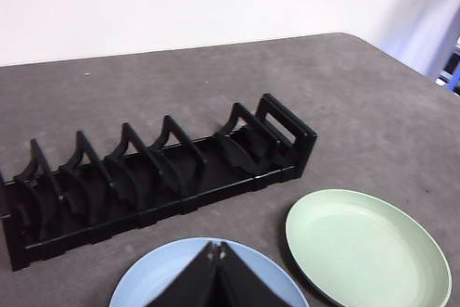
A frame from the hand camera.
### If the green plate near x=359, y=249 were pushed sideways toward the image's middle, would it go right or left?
Left

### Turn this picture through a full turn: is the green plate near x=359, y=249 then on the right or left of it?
Right

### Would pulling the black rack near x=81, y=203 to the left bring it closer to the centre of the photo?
No

